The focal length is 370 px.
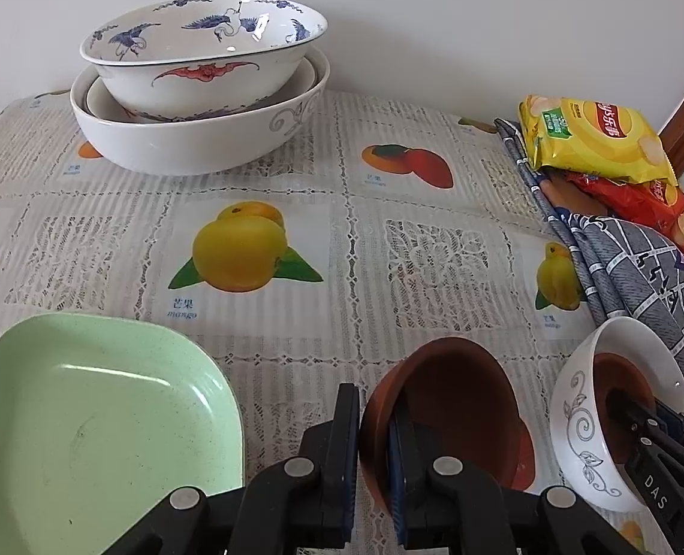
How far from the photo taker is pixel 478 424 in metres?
0.119

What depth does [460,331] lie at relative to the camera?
21.8 centimetres

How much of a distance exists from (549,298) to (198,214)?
260 millimetres

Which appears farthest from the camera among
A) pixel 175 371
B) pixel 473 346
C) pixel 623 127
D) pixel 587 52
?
pixel 587 52

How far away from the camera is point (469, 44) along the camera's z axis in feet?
1.092

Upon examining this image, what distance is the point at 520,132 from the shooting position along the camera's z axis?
0.367 m

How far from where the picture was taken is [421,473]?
0.069 metres

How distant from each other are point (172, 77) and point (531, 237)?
0.285m

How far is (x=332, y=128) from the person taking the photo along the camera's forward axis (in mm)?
314

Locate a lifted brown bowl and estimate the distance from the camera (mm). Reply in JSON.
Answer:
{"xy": [446, 412], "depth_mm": 122}

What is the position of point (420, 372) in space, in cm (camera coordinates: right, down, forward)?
(2.7, 3.3, 12.3)

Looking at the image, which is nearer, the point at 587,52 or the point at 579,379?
the point at 579,379

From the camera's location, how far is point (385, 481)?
0.091m

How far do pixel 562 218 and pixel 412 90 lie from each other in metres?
0.217

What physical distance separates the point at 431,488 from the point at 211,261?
17.6 centimetres

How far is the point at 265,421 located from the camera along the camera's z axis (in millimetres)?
165

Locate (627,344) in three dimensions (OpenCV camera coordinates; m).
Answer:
(0.185, 0.041, 0.184)

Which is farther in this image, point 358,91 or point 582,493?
point 358,91
